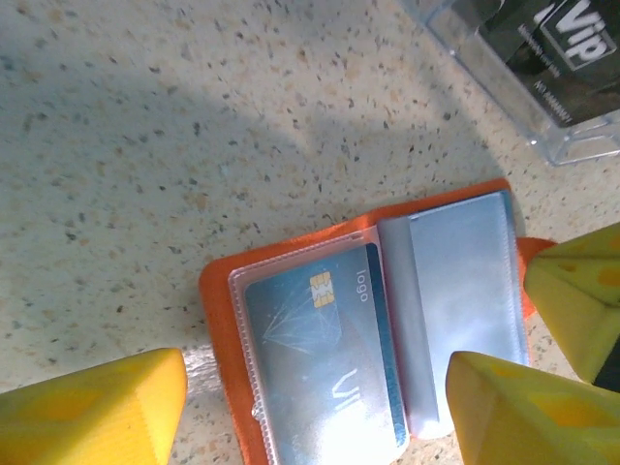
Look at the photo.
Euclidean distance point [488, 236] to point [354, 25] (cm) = 10
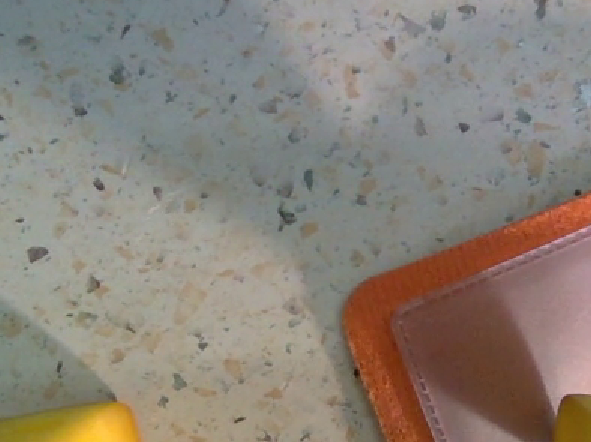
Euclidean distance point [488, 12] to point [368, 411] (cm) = 7
